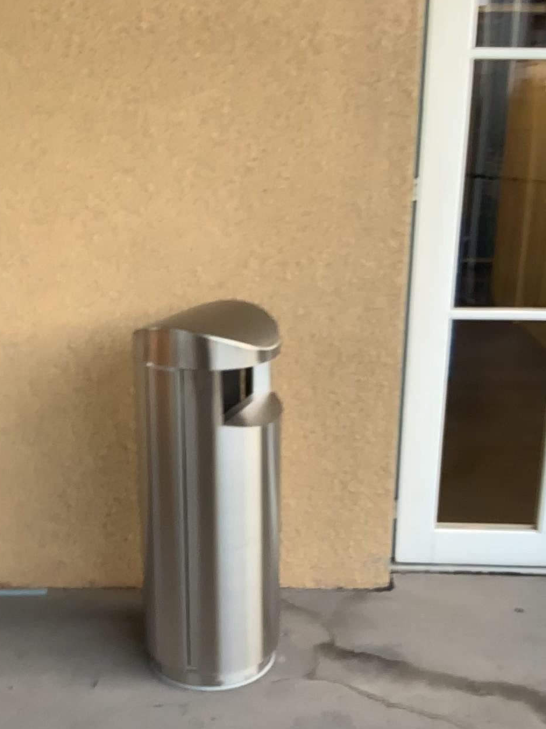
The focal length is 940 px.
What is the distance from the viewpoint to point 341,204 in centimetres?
282

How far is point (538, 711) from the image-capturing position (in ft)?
8.22

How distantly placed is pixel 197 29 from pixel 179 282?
0.73m

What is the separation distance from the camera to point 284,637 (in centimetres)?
288

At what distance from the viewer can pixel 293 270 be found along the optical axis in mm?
2877

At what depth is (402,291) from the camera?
9.89 ft

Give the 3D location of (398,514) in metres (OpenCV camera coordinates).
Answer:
(0.44, 0.53, 3.27)

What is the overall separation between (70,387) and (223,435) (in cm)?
78

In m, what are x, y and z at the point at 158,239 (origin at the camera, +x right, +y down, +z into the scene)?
(-0.35, -0.38, 2.85)

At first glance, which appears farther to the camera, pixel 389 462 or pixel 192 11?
pixel 389 462

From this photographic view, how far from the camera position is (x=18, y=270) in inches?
114

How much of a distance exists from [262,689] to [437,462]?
5.45ft

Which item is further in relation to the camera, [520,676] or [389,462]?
[389,462]

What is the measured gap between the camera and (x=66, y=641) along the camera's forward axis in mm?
2848

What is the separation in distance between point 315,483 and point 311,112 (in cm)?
116

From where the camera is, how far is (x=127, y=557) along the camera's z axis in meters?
3.14

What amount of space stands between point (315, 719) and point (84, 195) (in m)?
1.64

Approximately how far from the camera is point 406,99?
2.84 meters

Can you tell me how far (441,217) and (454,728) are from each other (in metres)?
1.54

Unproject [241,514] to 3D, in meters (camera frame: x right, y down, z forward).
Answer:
(-0.09, 0.41, 2.51)
